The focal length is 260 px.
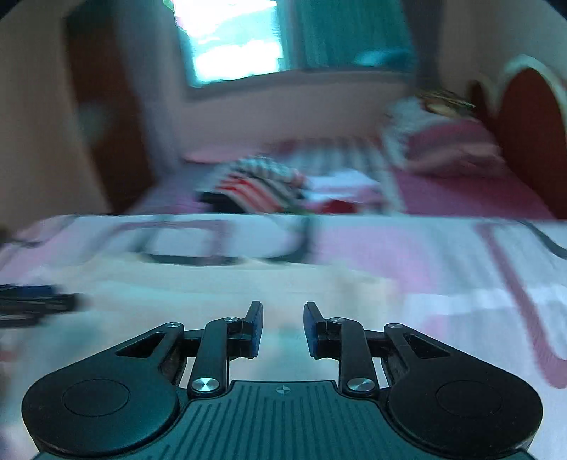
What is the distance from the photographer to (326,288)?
215mm

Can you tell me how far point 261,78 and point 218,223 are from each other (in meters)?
1.58

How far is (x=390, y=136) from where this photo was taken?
1275 millimetres

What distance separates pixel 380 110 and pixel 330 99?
333 mm

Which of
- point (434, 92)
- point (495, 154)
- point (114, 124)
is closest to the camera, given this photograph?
point (495, 154)

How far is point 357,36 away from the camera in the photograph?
126.7cm

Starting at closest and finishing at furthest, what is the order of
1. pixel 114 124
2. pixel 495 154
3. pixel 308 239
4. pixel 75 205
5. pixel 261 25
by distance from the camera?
pixel 308 239 → pixel 495 154 → pixel 261 25 → pixel 114 124 → pixel 75 205

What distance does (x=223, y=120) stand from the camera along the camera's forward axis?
5.485 feet

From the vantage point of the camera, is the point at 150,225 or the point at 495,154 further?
the point at 495,154

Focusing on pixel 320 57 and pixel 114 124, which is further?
pixel 114 124

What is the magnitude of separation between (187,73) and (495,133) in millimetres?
2066

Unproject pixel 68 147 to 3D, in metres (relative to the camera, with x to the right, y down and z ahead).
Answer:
(-2.041, -0.921, 1.741)

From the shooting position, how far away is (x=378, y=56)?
1312mm

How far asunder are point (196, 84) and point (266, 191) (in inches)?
59.52

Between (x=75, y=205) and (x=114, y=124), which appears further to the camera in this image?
(x=75, y=205)

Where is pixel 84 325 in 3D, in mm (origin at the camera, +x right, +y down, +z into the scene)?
(-208, 84, 208)

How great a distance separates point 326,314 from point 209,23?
212.5 centimetres

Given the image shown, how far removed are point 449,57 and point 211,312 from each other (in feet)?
6.25

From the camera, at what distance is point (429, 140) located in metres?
0.93

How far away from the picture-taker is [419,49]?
1115mm

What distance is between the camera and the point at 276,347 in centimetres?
17.6

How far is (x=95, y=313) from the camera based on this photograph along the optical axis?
8.69 inches

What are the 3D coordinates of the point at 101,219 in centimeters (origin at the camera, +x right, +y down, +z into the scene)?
(-34.8, -4.8, 41.6)
